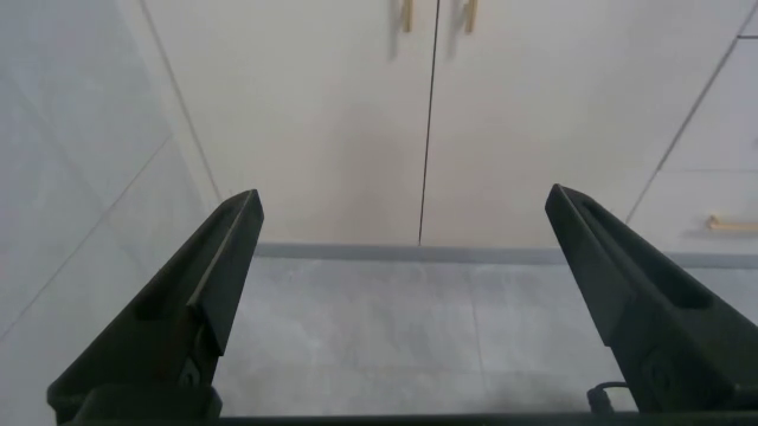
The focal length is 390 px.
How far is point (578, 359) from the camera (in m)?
0.808
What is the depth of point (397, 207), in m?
0.798
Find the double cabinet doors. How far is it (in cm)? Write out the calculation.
Location: (355, 118)
Edge pixels: (192, 123), (681, 123)
Apparent size = 681 - 192 = 489 px
Actual size ≈ 83.1 cm
Depth = focal length × actual size / apparent size = 390 × 83.1 / 489 = 66.3 cm
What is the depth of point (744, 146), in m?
0.677
